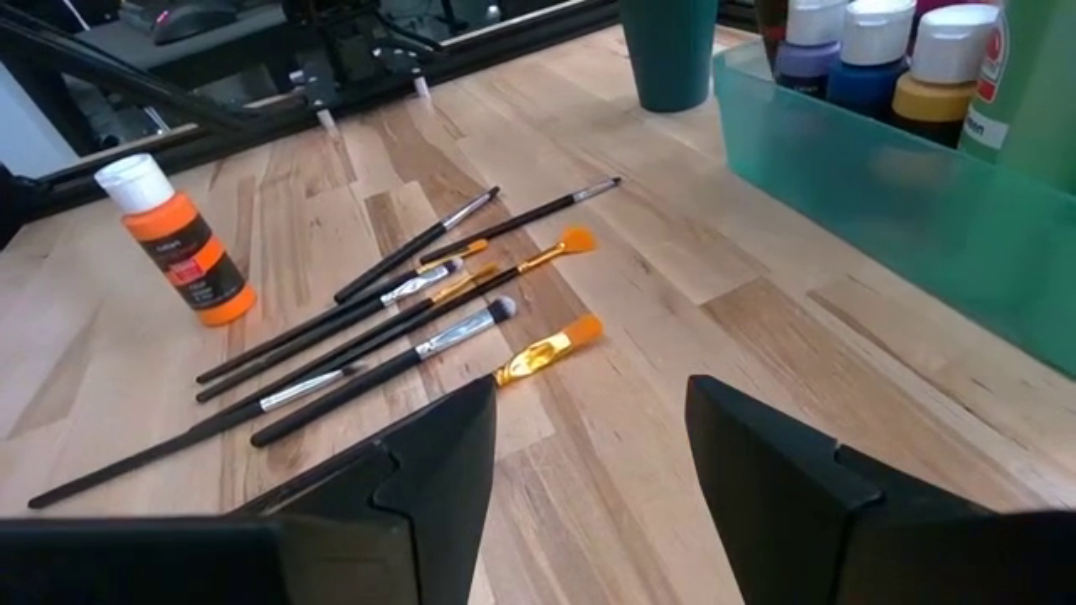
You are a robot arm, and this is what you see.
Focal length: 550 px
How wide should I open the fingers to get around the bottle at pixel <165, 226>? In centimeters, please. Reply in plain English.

The width across the bottle at pixel <165, 226> works out to 3.2 cm.

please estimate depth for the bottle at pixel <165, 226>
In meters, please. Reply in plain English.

From the lens, the bottle at pixel <165, 226> is about 0.286 m away.

